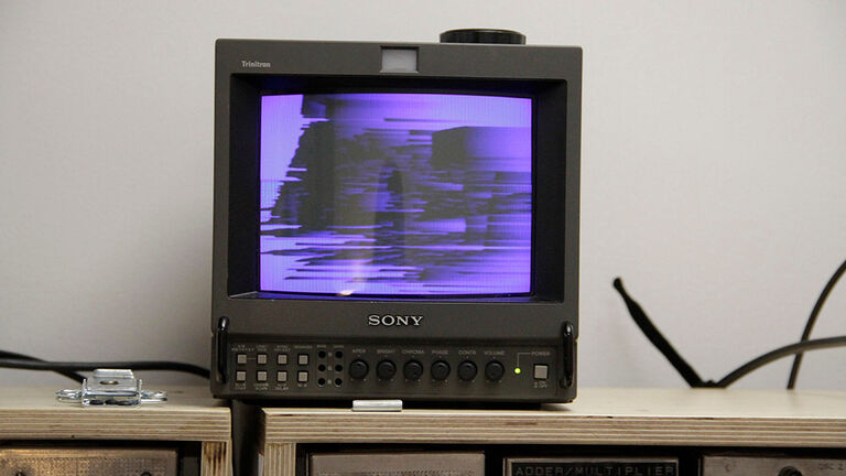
the black plastic casing width estimate - 218 mm.
the sony monitor breadth - 218 mm.
depth to the metal bracket seen at (111, 390) - 830 mm.
